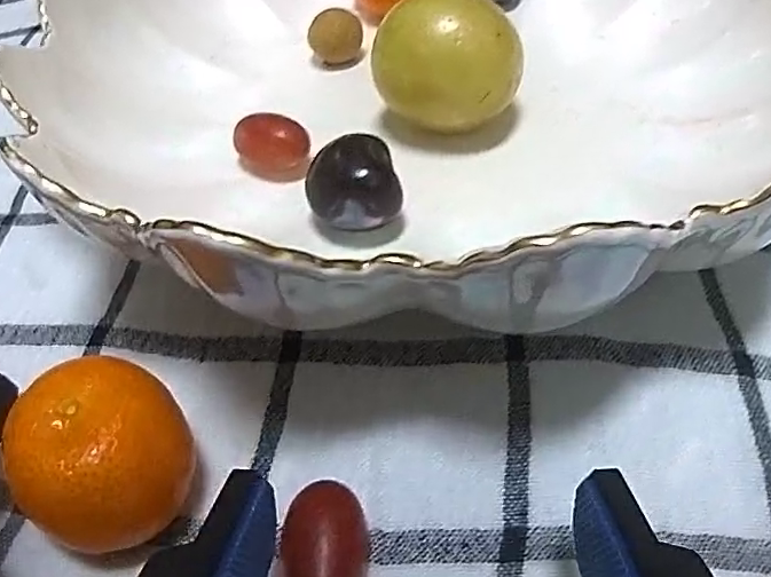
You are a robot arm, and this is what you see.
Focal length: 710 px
Q1. With fingers that open to 54 mm, is the dark cherry @ 353,190 too wide for the gripper to close around it? True or false?
A1. False

Q2. In camera depth, does carrying the white scalloped bowl @ 697,86 to the red oval fruit @ 328,531 take it farther from the lens or closer to the lens?
A2. Closer

Q3. If you use the red oval fruit @ 328,531 as a reference, is the white scalloped bowl @ 697,86 on the left or the right in the photo?
A3. Right

Q4. Direction check: does moving the white scalloped bowl @ 697,86 to the dark cherry @ 353,190 mean going left or right in the image?
A4. Left

Q5. Toward the white scalloped bowl @ 697,86 in the image: is the dark cherry @ 353,190 moved up or down?
A5. Up

